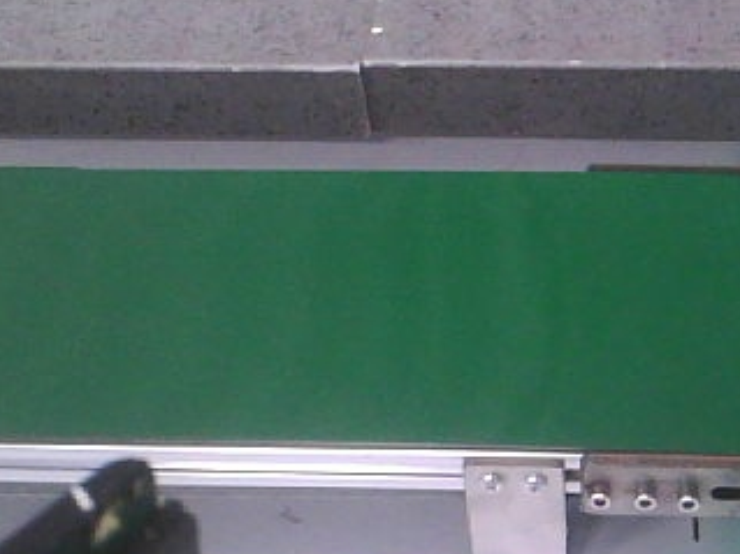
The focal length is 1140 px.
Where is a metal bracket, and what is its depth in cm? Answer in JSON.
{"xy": [513, 494], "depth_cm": 38.5}
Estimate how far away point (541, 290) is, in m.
0.432
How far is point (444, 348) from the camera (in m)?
0.411
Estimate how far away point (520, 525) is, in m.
0.396
